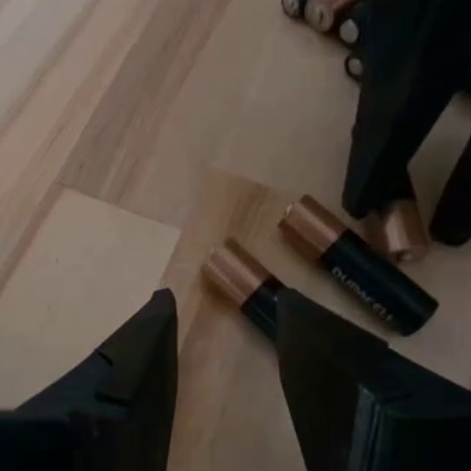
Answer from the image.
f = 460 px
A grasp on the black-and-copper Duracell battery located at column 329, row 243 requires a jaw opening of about 1.3 cm.
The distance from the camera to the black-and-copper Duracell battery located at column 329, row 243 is 13.3 cm.
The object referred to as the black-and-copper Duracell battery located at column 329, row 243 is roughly 4.9 cm long.
